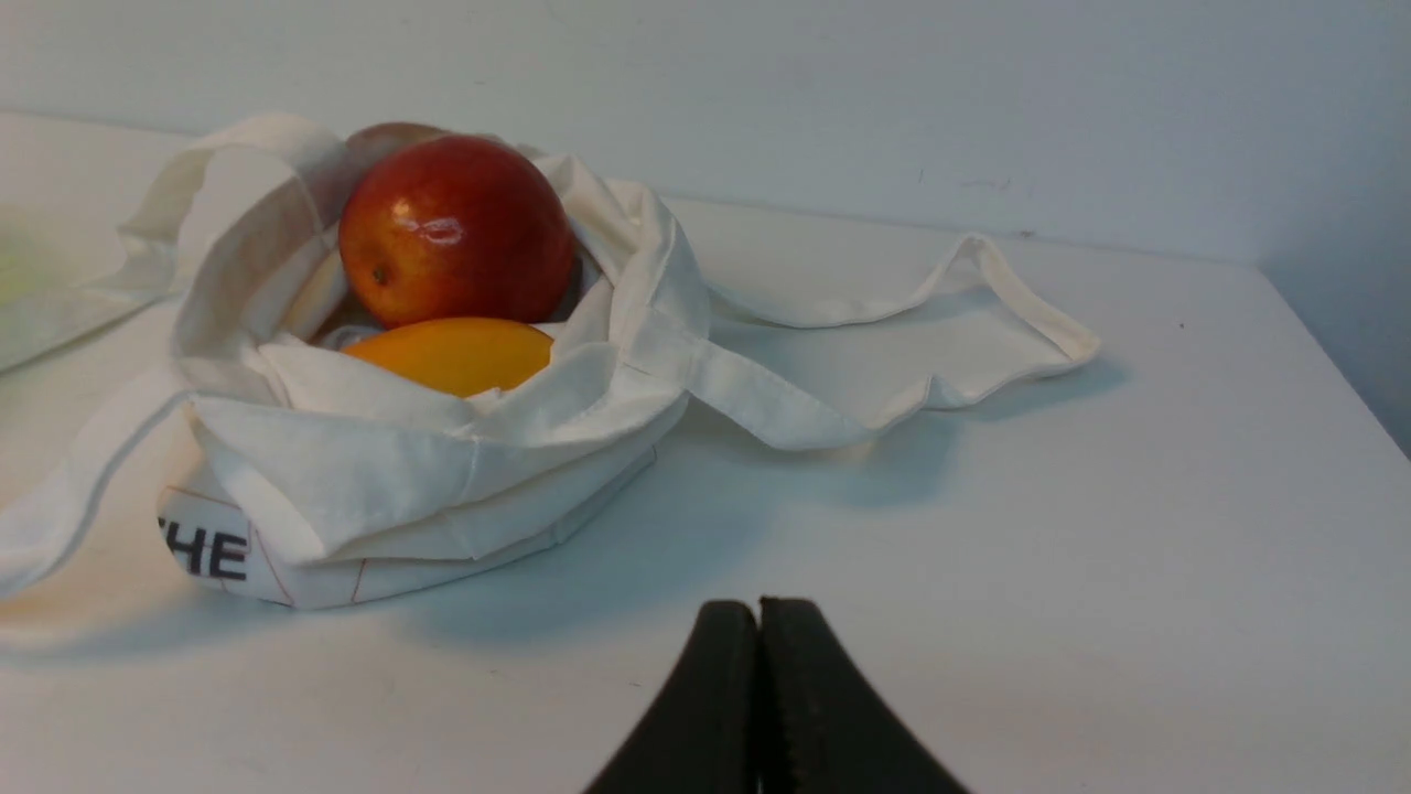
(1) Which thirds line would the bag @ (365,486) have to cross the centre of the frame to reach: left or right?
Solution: right
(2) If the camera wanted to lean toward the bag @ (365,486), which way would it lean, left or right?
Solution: left
